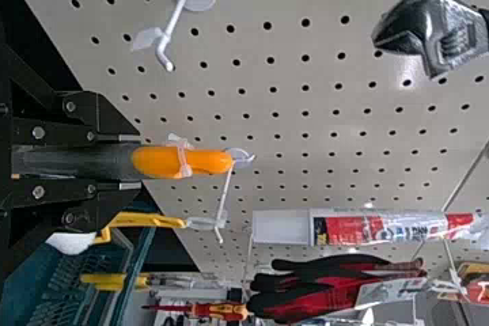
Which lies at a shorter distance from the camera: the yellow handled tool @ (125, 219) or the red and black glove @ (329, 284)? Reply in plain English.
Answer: The yellow handled tool is closer.
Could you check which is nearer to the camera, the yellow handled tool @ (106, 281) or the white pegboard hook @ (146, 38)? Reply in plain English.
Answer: Closer: the white pegboard hook
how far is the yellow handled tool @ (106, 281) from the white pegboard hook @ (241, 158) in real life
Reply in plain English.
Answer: 27.5 cm or so.
